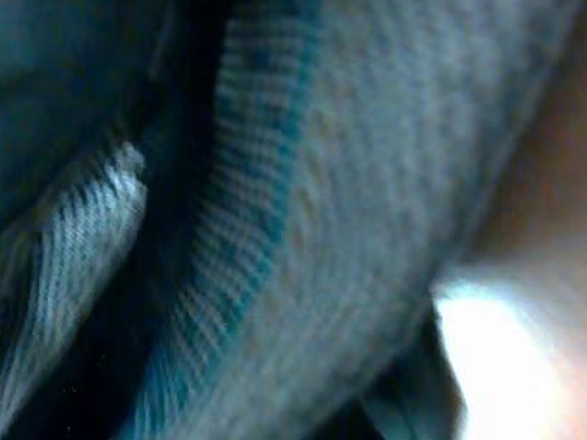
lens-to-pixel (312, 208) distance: 8.6 centimeters
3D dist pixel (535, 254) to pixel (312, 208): 4.0 centimeters
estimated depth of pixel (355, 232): 8.4 centimeters
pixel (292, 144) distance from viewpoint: 8.6 centimeters
